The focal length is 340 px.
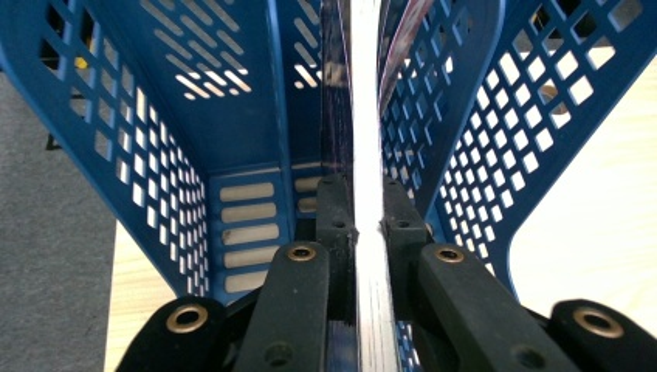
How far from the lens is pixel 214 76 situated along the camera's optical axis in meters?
0.240

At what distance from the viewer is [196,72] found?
0.232 m

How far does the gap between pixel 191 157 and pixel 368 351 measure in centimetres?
28.3

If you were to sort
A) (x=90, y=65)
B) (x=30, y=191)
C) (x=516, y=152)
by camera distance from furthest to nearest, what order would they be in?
(x=30, y=191) > (x=516, y=152) > (x=90, y=65)

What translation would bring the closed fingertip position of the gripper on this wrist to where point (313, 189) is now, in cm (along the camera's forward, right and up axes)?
(26.8, -2.6, 0.3)

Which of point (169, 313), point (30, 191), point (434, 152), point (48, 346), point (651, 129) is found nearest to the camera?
point (169, 313)

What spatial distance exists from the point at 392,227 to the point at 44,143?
1.346 meters

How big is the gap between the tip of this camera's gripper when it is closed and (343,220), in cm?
2.8

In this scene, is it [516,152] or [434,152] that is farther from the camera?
[516,152]

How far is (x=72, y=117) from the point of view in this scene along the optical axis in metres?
0.133

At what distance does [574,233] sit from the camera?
384 mm

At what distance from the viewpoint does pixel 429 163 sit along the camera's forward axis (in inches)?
7.77

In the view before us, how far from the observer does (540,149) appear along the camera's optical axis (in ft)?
0.731

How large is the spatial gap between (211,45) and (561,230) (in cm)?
40.8

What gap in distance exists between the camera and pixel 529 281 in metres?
0.357

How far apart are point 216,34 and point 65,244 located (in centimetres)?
103.0

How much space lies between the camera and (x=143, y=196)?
193 millimetres

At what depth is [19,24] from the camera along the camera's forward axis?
0.365ft

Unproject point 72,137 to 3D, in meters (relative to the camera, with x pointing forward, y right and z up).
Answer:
(0.132, -0.101, 0.019)

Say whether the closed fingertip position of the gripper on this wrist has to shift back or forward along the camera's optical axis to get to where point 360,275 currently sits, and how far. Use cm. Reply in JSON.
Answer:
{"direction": "back", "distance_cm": 3.5}

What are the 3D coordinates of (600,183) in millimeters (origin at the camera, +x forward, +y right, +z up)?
(413, 337, 3)

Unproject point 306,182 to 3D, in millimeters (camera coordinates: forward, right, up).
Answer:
(383, -25, 5)

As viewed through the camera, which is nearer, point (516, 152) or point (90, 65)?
point (90, 65)

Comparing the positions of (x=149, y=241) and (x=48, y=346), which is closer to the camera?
(x=149, y=241)

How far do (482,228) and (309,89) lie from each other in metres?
0.192

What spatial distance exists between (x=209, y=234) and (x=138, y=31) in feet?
0.679

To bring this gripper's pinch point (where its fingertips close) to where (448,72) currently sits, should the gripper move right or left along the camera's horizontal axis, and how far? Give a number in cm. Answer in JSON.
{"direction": "right", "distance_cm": 5.0}
